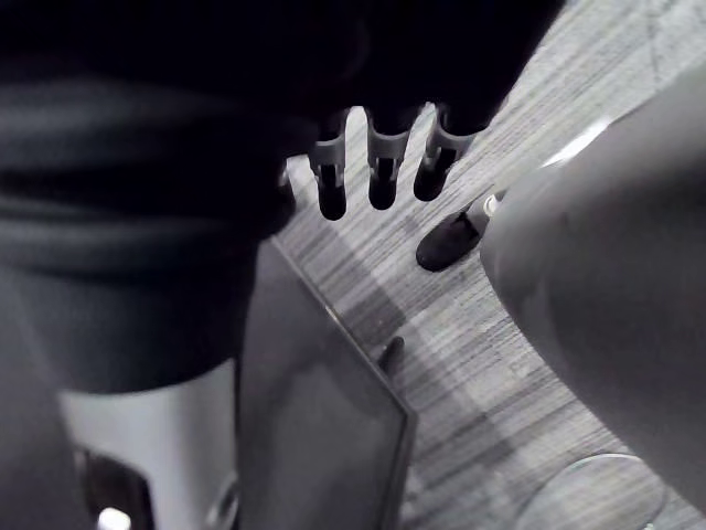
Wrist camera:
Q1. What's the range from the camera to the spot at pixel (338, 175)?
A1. roughly 13.8 centimeters

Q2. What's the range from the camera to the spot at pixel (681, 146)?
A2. roughly 8.1 centimeters

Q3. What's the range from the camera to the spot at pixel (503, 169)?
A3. roughly 55.1 centimeters

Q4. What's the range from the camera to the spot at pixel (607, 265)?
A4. roughly 9.9 centimeters

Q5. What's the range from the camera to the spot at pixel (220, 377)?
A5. roughly 8.2 centimeters

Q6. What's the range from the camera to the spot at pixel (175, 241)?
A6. roughly 5.8 centimeters

